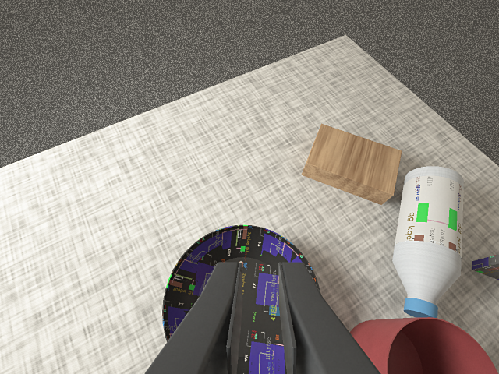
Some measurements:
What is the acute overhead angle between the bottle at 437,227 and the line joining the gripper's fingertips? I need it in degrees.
68 degrees

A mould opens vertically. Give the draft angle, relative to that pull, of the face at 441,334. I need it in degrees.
1 degree

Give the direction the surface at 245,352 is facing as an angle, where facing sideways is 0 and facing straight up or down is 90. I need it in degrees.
88 degrees

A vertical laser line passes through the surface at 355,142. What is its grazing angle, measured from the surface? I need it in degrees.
90 degrees

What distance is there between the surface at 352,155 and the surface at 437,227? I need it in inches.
5in

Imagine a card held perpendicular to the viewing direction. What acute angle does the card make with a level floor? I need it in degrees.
27 degrees

